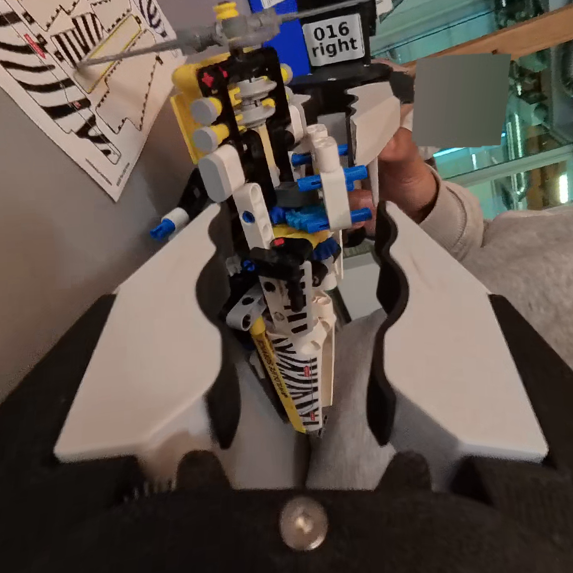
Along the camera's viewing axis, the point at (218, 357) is 8 centimetres out.
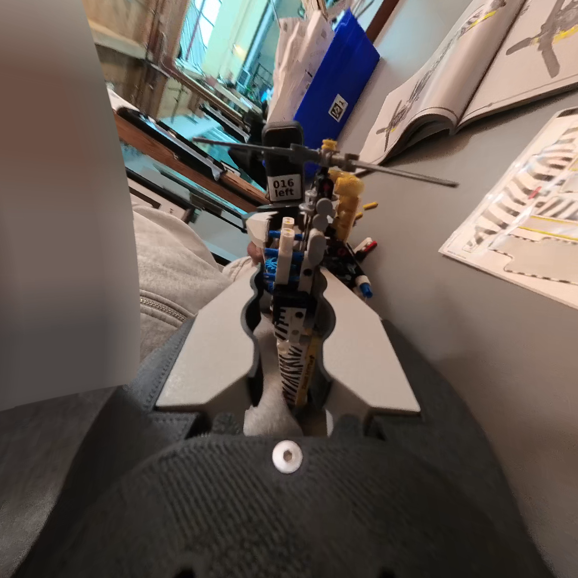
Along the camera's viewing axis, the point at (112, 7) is 358 centimetres out.
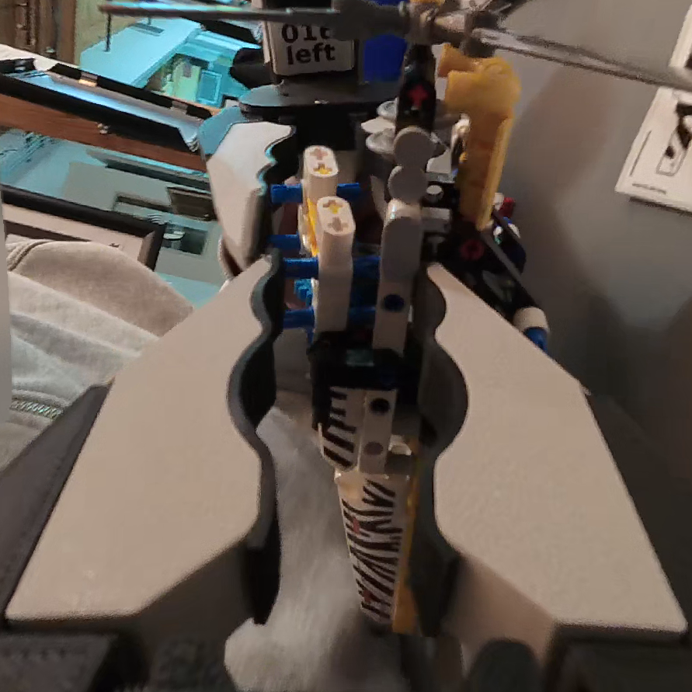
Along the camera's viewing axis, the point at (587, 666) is 6 centimetres out.
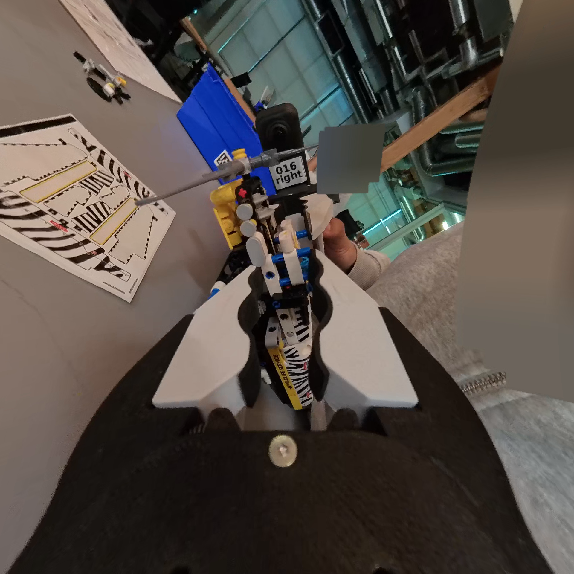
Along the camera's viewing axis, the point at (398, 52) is 339 centimetres out.
